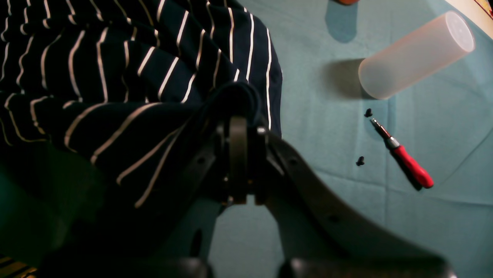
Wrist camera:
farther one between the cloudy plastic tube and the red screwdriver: the red screwdriver
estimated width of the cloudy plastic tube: 6.9 centimetres
